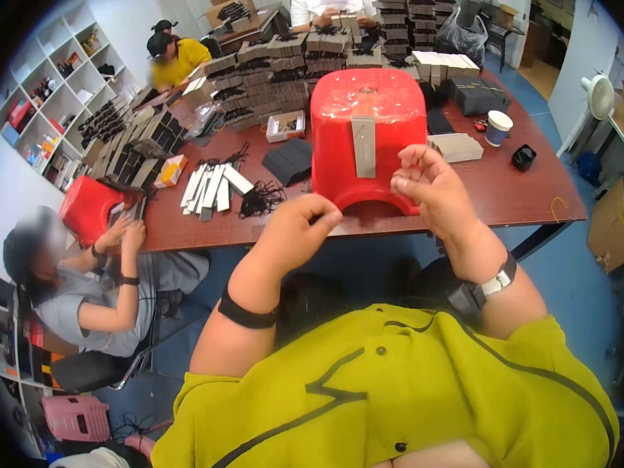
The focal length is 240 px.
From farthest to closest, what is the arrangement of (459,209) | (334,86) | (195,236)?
(195,236) → (334,86) → (459,209)

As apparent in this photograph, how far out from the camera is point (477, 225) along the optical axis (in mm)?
247

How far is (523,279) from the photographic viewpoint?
23.2 cm

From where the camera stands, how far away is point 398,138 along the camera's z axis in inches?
13.11

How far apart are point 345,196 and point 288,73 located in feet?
1.307

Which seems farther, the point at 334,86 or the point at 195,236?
the point at 195,236

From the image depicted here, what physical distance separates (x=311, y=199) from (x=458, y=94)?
2.214 ft

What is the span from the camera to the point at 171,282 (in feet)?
3.314

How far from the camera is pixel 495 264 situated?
0.239 meters

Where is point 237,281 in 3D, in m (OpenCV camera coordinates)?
(-0.092, 0.058, 0.281)

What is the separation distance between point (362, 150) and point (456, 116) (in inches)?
20.18

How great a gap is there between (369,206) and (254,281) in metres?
0.317

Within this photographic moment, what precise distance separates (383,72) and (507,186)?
41.1 centimetres

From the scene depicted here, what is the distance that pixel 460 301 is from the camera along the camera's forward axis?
0.251 m

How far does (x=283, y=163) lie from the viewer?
587 mm

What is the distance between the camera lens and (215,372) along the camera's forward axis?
0.892 feet

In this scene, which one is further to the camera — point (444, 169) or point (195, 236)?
point (195, 236)

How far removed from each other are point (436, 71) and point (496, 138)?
1.029ft

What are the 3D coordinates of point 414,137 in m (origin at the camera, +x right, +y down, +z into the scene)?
(0.158, -0.153, 0.330)

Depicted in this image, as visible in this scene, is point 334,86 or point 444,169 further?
point 334,86

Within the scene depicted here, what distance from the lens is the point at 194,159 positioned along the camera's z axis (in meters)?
0.735

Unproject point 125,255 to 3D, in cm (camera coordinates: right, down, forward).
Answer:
(-54.6, 5.7, 54.1)

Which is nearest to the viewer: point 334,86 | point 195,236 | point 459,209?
point 459,209
